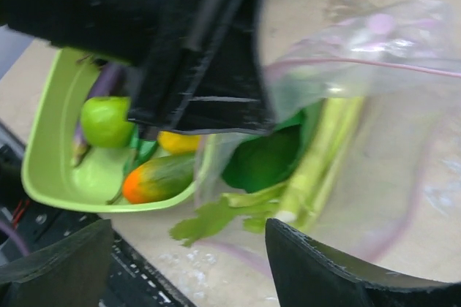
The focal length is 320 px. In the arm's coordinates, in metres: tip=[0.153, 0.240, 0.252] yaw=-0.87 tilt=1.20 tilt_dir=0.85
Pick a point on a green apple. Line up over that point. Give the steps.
Green apple: at (107, 129)
Where the gripper would land: (265, 263)
Gap right in the image ≈ -0.181 m
Gap up in the image ≈ 0.171 m
Image right, in the arm's axes = (cos(yaw), sin(yaw)) = (cos(-0.87), sin(-0.87)) = (0.645, -0.764)
Image up, in the arm's axes = (-sin(yaw), cos(yaw)) = (0.764, 0.645)
Move = gap right * image right + gap up * image up = -0.181 * (0.645, -0.764) + 0.171 * (0.764, 0.645) = (0.014, 0.249) m
New position = tip + move = (0.153, 0.240) + (0.014, 0.249) = (0.167, 0.489) m
Length of the move = sqrt(0.014^2 + 0.249^2) = 0.249 m
Lined up to begin with (within 0.02 m)? 0.249 >= 0.02, so no
